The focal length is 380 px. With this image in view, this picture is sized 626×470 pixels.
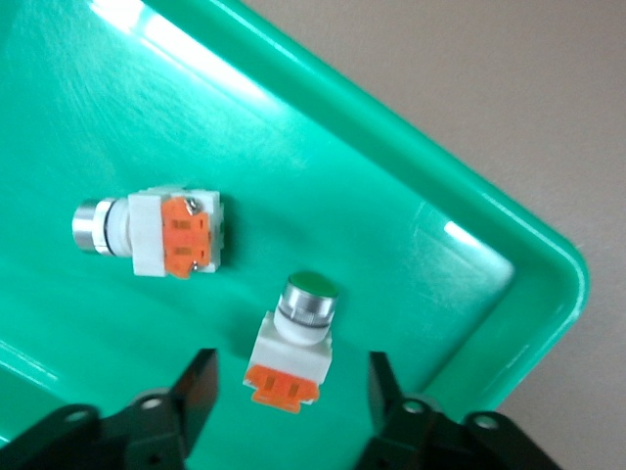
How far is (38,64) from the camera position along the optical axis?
175 millimetres

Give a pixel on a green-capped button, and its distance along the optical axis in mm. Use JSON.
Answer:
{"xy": [296, 343], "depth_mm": 179}

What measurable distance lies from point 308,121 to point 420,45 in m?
0.061

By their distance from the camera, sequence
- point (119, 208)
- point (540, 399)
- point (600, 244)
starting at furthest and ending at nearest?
point (540, 399), point (600, 244), point (119, 208)

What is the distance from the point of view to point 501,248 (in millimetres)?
191

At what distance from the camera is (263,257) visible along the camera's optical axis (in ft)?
0.650

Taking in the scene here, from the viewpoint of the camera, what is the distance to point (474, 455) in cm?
10.0

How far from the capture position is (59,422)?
3.96 inches

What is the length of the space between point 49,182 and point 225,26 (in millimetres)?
119

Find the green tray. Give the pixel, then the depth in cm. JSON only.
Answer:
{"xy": [118, 98], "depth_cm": 17.9}

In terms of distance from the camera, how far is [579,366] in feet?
0.698

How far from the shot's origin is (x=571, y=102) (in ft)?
0.583

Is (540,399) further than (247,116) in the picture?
Yes

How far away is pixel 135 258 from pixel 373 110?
0.396ft

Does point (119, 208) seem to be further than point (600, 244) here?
No

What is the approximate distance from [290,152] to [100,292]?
0.418 ft

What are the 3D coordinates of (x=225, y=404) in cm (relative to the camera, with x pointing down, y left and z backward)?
(9.7, 5.3, -22.1)

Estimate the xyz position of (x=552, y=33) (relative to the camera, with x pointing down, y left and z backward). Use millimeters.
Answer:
(-93, -107, -170)

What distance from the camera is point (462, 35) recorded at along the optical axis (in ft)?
0.560
